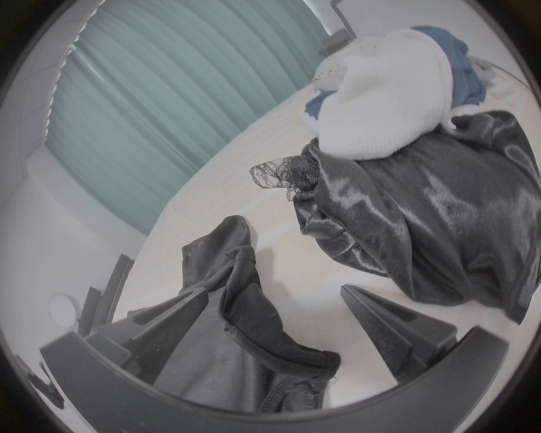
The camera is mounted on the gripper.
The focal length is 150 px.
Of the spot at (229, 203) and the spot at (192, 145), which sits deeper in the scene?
The spot at (192, 145)
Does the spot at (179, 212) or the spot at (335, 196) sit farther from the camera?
The spot at (179, 212)
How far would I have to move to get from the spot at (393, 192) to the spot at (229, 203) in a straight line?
0.265 m
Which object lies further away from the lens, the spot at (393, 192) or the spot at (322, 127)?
The spot at (322, 127)
